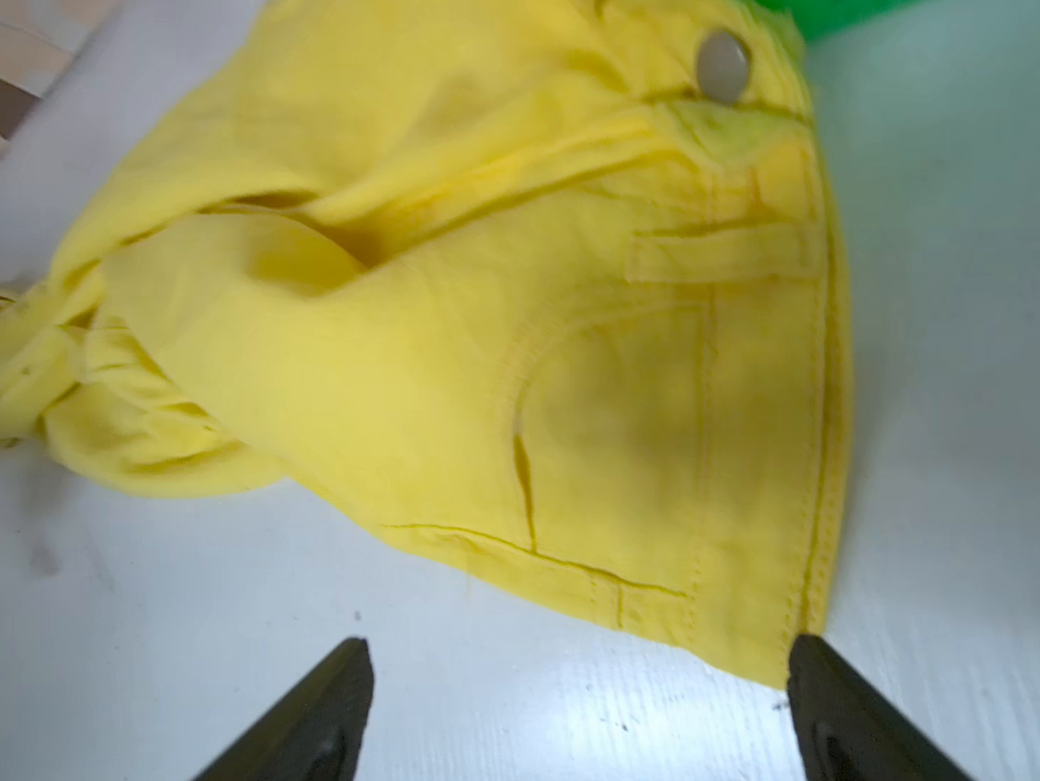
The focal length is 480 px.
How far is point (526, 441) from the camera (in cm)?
15.9
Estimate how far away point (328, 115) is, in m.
0.21
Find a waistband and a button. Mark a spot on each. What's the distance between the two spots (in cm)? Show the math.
Waistband: pixel (829, 391), depth ≈ 14.0 cm
Button: pixel (722, 60), depth ≈ 14.6 cm
Difference in the image plane ≈ 9.9 cm
Depth difference = 14.6 - 14.0 = 0.6 cm
Distance = √(difference in the image plane² + depth difference²) = √(9.9² + 0.6²) = 9.9 cm
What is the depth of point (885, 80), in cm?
14.5
